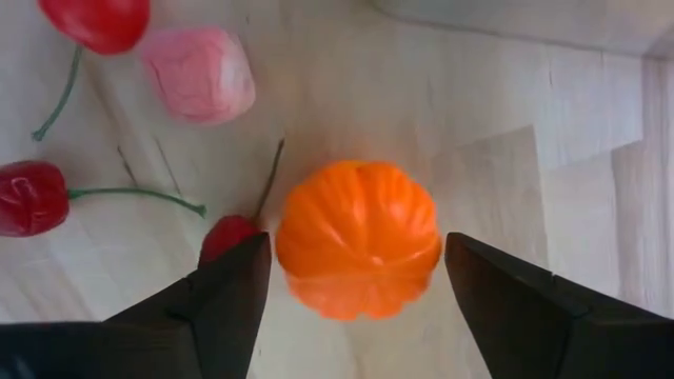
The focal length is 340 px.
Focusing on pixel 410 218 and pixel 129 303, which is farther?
pixel 129 303

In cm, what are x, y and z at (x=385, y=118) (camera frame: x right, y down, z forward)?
(1.7, -2.4, 11.8)

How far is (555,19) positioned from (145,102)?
13.8cm

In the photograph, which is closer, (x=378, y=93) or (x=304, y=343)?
(x=378, y=93)

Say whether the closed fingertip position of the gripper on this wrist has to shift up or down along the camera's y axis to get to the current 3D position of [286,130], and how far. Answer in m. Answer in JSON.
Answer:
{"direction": "up", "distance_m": 0.038}

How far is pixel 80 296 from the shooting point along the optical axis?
12.3 centimetres

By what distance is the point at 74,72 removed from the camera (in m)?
0.102

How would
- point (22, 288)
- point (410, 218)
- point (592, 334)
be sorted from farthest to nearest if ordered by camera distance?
point (22, 288), point (410, 218), point (592, 334)

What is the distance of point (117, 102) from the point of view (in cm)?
10.6

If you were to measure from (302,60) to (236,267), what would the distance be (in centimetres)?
6.8

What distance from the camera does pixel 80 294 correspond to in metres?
0.123

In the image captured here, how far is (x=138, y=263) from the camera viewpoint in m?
0.122

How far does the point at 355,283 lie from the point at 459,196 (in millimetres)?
58

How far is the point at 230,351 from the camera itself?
7.3cm

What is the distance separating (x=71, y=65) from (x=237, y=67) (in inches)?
2.16

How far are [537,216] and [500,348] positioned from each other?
77 millimetres

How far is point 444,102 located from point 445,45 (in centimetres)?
1.9

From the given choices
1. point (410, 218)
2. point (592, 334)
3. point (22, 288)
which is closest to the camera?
point (592, 334)

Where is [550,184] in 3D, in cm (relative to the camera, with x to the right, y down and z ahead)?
(8.4, -0.2, 13.4)

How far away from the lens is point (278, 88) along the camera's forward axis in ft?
0.364

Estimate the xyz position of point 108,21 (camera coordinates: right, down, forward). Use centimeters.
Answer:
(-5.8, -4.2, 8.6)

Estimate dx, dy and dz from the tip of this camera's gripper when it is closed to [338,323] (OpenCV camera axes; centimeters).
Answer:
(-1.0, 3.7, 3.1)

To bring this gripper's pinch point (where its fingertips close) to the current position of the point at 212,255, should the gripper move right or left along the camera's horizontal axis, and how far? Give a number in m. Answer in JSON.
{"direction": "left", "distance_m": 0.050}

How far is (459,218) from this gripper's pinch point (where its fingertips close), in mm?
45

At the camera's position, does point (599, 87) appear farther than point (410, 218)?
Yes

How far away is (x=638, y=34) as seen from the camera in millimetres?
120

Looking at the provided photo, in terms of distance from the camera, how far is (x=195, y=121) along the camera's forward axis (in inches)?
3.63
